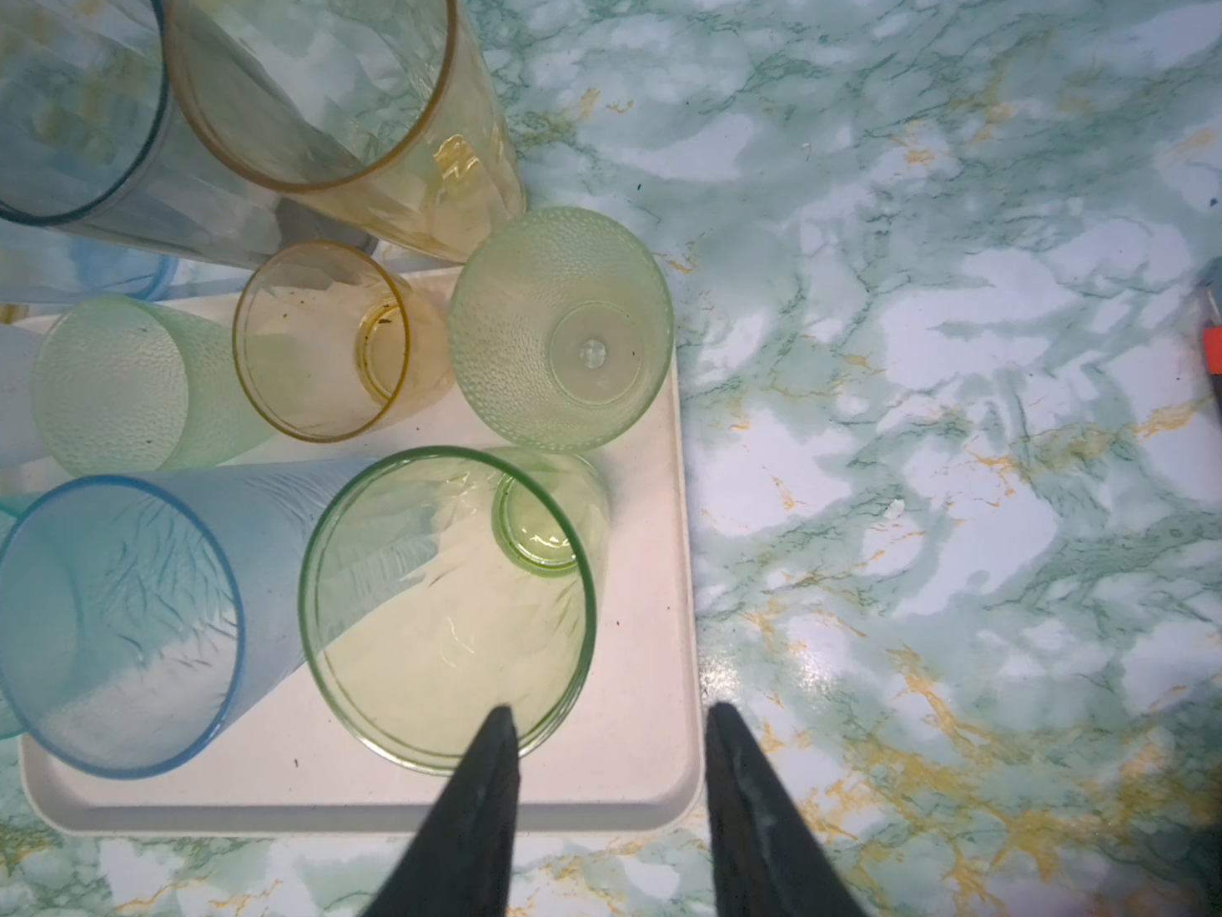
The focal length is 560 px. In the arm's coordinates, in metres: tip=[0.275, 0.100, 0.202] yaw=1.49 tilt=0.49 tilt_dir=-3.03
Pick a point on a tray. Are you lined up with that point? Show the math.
Tray: at (283, 775)
Spot straight below the gripper: (640, 525)
Error right in the image ≈ -0.198 m
Error up in the image ≈ -0.132 m
Image right, in the arm's axes = (cos(yaw), sin(yaw)) = (cos(1.49), sin(1.49)) = (0.081, 0.997)
Image up, in the arm's axes = (-sin(yaw), cos(yaw)) = (-0.997, 0.081)
Move = error right * image right + error up * image up = -0.198 * (0.081, 0.997) + (-0.132) * (-0.997, 0.081) = (0.116, -0.208) m
Goal = tip + move = (0.275, 0.100) + (0.116, -0.208) = (0.391, -0.108) m
Length of the move = sqrt(0.116^2 + (-0.208)^2) = 0.238 m
Lined up (within 0.02 m)? 0.238 >= 0.02, so no
